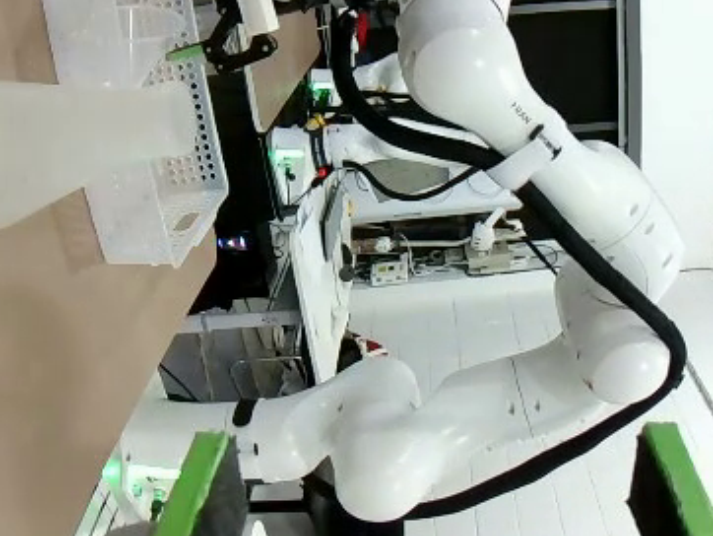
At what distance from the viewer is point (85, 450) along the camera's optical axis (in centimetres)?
57.3

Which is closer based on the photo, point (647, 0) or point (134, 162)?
point (134, 162)

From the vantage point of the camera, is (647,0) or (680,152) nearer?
(647,0)

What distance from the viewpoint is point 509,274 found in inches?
198.84

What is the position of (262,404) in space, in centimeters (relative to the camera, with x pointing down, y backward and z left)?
(17.8, -91.7, 12.4)

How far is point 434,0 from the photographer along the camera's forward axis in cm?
56.7

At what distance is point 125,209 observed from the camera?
617mm

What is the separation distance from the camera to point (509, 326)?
4514 mm

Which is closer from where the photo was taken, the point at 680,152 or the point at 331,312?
the point at 331,312

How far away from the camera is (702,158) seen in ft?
15.05

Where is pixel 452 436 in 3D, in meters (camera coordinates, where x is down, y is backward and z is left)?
(0.202, -0.830, -0.111)

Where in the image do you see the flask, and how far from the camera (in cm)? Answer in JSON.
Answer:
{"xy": [69, 152], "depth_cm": 41.7}

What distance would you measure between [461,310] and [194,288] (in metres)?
3.98

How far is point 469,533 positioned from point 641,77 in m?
3.12

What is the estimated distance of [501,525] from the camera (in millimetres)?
3201

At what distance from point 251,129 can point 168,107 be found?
1545mm

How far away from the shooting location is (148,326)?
0.74 meters

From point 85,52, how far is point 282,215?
1486 millimetres
